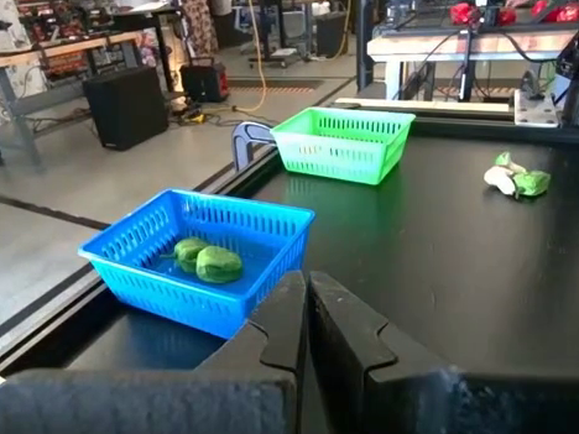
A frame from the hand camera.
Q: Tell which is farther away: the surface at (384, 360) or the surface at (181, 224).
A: the surface at (181, 224)
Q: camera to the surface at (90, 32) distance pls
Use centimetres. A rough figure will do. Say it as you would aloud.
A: three hundred fifty centimetres
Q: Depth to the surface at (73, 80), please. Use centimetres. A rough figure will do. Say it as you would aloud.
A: three hundred forty-seven centimetres
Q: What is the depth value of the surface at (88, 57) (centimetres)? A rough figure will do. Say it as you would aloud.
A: three hundred fifty-one centimetres
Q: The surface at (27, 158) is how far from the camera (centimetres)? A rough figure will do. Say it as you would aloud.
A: three hundred thirty-four centimetres
